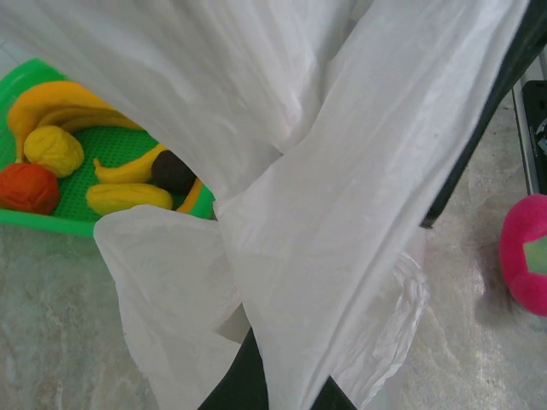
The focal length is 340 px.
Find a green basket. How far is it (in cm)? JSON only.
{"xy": [111, 144], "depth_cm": 51.9}
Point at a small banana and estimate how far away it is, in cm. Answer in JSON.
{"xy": [135, 171], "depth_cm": 44.6}
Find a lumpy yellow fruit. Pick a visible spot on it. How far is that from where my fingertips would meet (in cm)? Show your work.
Where the fingertips would meet: pixel (277, 321), depth ≈ 9.6 cm
Lumpy yellow fruit: pixel (52, 149), depth ≈ 46.1 cm
Forward = object depth - fingertip depth = 46.1 - 9.6 = 36.5 cm
Right of the fingertips ≈ -30.7 cm
Down from the fingertips ≈ -11.3 cm
Total distance = √(forward² + right² + down²) = √(36.5² + (-30.7)² + (-11.3)²) = 49.0 cm
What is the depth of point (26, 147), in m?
0.46
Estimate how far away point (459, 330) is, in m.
0.34
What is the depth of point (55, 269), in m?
0.45
